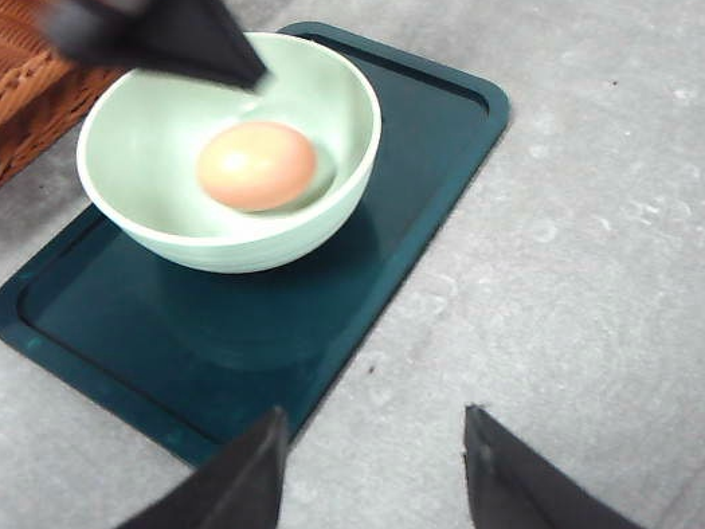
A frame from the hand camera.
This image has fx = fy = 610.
lens-to-spot at pixel (635, 89) distance:
36.6 cm
lens-to-spot at pixel (488, 236) distance:
30.9 cm
camera-to-spot at pixel (486, 410) distance:
25.9 cm
the spot at pixel (106, 235) depth estimate:
31.8 cm
the spot at pixel (351, 10) depth from viewpoint:
42.3 cm
viewer distance to the spot at pixel (46, 458):
25.7 cm
estimated depth of the spot at pixel (308, 198):
31.3 cm
